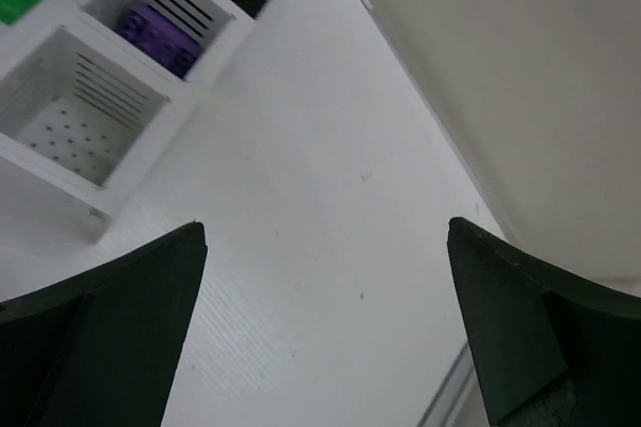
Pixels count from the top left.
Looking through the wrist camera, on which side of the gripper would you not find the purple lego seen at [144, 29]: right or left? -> Right
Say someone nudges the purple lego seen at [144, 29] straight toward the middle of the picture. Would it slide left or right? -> Right
